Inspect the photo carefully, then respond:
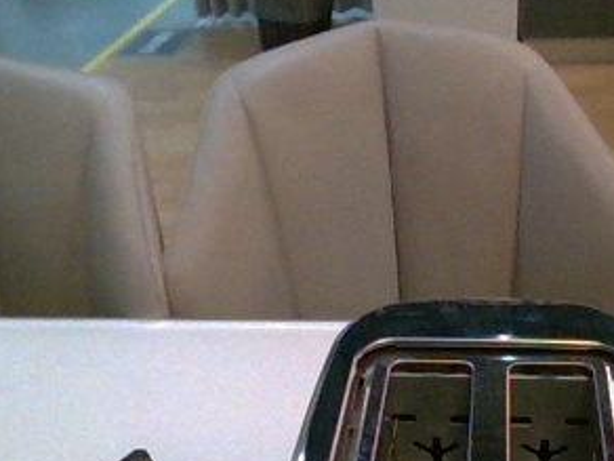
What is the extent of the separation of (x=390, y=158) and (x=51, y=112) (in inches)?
13.31

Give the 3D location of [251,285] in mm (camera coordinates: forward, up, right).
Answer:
(844, -55, -53)

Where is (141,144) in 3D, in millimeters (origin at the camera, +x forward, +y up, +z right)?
(852, 82, -156)

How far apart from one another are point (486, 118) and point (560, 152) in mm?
85

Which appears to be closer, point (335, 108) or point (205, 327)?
point (205, 327)

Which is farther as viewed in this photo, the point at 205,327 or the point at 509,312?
the point at 205,327

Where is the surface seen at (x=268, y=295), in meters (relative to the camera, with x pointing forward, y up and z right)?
(0.860, -0.067, -0.037)

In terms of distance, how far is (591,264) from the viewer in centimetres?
82.8

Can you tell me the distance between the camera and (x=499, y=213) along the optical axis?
87.7 centimetres

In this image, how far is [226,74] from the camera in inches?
34.73

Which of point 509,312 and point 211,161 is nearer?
point 509,312

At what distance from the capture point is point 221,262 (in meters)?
0.82

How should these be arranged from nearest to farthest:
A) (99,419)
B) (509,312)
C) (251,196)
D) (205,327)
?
1. (509,312)
2. (99,419)
3. (205,327)
4. (251,196)

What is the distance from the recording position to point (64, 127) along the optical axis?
86.5 centimetres

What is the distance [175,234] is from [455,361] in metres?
0.49

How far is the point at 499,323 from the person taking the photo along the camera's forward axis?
373 mm

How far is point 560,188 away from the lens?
0.84 metres

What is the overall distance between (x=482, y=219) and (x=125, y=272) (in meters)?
0.36

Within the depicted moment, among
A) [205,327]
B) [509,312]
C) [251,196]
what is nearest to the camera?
[509,312]

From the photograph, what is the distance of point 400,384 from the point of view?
1.201 ft

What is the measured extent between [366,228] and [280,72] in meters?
0.18

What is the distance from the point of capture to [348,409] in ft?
1.14

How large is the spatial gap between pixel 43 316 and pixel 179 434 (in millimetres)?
342
